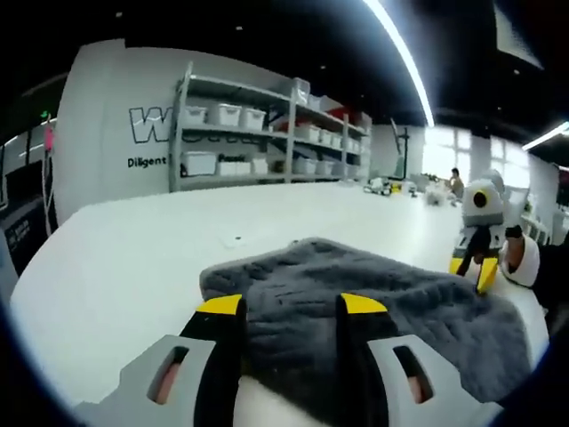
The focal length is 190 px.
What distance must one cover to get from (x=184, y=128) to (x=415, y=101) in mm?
4806

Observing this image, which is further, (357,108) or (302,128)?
(357,108)

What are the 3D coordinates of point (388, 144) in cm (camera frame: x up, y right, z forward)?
(210.0, 308.0, 492.2)

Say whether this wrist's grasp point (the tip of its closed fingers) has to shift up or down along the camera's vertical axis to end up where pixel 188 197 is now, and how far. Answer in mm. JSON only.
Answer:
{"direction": "up", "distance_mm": 108}

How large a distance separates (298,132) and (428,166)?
171.93 inches

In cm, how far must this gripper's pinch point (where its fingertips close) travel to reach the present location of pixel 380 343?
7.8

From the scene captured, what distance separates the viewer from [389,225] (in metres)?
0.47

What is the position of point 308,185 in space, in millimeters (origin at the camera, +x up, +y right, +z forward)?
(177, 132, 1193)

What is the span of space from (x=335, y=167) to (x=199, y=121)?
2727 millimetres

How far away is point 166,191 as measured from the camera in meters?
2.07

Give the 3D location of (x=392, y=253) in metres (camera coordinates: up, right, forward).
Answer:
(-0.074, 0.191, 0.300)

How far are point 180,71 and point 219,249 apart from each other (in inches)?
107.77

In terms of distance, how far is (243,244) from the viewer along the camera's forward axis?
313 mm

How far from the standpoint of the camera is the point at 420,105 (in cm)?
326.3

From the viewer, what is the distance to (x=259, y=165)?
2.54 meters

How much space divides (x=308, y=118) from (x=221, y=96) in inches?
65.27

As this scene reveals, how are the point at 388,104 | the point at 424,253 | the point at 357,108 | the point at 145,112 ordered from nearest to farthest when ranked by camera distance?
the point at 424,253
the point at 145,112
the point at 388,104
the point at 357,108

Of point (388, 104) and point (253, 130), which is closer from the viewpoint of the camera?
point (253, 130)

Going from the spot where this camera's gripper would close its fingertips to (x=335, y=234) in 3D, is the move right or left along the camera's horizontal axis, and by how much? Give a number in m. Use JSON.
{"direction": "right", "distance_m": 0.104}

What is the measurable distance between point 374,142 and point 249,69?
439.7cm

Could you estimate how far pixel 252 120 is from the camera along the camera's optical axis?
1992mm

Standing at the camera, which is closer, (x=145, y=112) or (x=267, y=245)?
(x=267, y=245)

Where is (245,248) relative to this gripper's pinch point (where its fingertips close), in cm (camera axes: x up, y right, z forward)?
(-0.7, -6.5, 17.3)

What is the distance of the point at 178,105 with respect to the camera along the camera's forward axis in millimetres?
1820

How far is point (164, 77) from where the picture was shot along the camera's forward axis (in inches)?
61.43

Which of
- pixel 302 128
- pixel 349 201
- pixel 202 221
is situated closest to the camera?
pixel 202 221

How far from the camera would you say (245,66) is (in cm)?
230.5
